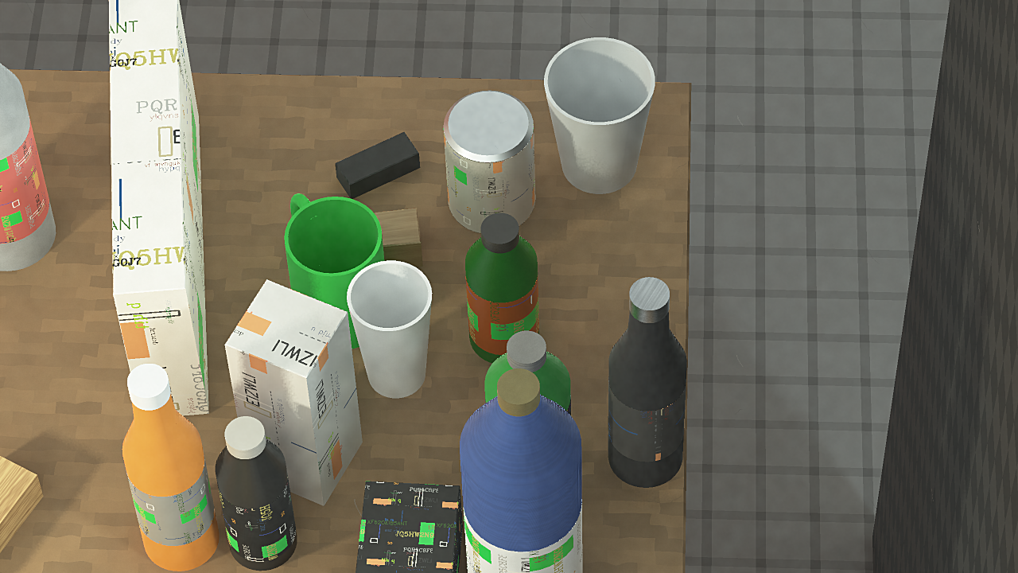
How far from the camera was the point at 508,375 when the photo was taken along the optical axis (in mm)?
2229

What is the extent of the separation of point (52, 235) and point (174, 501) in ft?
1.177

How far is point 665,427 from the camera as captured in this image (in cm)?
246.7

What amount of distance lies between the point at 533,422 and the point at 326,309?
24.5 cm

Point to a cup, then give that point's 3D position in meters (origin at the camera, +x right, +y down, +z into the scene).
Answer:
[392, 325], at (-0.095, 0.031, 2.584)

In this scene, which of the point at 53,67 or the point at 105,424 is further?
the point at 53,67

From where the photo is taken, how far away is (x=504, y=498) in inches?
89.26

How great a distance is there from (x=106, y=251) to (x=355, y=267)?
0.702 feet

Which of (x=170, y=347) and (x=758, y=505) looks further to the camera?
(x=758, y=505)

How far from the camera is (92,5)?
152.11 inches

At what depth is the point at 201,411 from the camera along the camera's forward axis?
2579 mm

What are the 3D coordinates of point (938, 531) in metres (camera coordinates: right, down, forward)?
(0.361, 0.205, 2.668)

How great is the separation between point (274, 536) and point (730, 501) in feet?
3.524

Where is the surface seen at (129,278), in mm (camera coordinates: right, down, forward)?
(-291, -6, 2440)

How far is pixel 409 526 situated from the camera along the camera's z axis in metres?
2.445

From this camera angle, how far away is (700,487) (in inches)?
136.30

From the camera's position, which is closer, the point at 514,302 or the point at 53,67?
the point at 514,302

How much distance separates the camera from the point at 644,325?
7.782 ft

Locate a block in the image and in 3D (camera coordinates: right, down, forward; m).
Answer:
(401, 235), at (-0.089, -0.042, 2.635)
